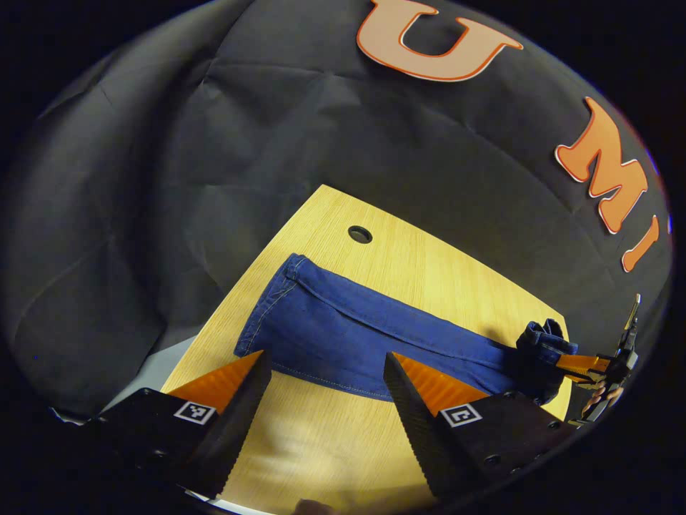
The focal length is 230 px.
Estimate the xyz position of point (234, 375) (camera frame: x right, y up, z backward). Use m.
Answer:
(-0.058, -0.073, -0.099)

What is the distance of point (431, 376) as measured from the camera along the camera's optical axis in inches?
4.22

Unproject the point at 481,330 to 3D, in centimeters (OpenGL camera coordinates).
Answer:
(29.5, -17.1, -39.8)

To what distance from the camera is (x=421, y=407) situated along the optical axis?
0.078 m

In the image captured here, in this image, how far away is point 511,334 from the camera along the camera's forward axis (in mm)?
421

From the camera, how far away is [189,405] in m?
0.057

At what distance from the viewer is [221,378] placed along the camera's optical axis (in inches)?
3.65

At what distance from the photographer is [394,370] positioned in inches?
5.06

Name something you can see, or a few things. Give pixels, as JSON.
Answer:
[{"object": "wooden table", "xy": [444, 272]}]

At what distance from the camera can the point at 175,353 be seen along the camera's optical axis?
2.873ft

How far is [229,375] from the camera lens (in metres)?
0.098

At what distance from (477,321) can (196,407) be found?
1.639 feet
